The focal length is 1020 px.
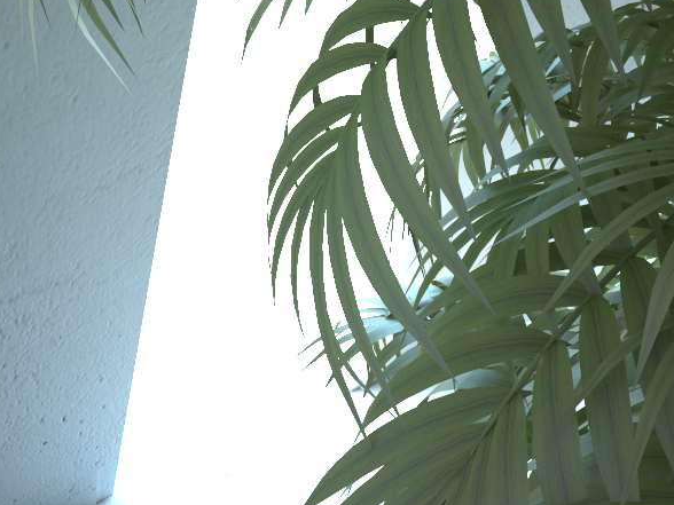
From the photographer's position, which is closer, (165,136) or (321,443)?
(165,136)

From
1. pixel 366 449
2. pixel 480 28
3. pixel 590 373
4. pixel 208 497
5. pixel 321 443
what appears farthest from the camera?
pixel 321 443

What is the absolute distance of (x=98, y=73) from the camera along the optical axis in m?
1.39

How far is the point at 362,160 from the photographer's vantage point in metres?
2.36

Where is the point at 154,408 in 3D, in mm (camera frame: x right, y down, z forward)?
(-477, 408, 2705)

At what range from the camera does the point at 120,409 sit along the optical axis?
2.11 m

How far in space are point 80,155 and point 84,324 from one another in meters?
0.43

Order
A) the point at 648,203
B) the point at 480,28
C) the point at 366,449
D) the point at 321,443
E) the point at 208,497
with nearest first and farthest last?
1. the point at 648,203
2. the point at 366,449
3. the point at 480,28
4. the point at 208,497
5. the point at 321,443

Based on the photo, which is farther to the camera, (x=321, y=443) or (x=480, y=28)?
(x=321, y=443)

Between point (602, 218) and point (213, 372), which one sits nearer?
point (602, 218)

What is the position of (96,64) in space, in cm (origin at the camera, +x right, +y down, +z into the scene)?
(-32, -25, 138)

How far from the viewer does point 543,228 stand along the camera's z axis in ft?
1.37

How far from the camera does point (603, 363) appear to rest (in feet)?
1.20

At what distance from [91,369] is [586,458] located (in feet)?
5.43

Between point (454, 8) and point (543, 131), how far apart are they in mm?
56

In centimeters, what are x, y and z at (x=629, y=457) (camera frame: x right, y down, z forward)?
(10, 7, 36)

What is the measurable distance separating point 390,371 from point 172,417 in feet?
6.57

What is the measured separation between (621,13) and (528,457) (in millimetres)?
297

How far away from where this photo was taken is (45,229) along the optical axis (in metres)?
1.57

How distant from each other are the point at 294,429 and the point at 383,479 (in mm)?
2221

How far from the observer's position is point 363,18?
0.42 meters

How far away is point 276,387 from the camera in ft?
9.10

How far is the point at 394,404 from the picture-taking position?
14.7 inches
